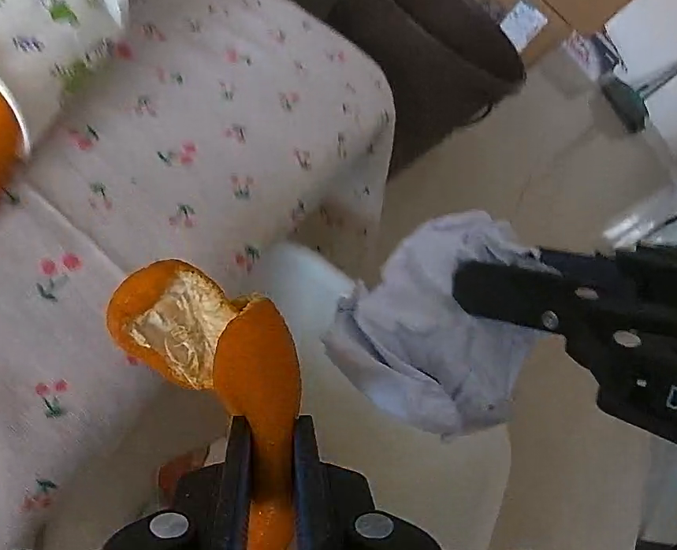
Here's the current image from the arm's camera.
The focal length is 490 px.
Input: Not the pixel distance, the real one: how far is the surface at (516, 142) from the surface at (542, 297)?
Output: ~113.3 centimetres
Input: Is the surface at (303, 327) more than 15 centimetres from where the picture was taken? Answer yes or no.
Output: Yes
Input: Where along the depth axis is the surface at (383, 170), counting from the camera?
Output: ~35.0 centimetres
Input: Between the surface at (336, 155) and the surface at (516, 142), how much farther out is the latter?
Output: ~89.5 centimetres
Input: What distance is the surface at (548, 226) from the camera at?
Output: ~102.8 centimetres
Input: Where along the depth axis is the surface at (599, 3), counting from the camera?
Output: ~87.7 centimetres
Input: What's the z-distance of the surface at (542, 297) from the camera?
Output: ~13.6 centimetres
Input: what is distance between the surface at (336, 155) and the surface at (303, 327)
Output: ~11.7 centimetres
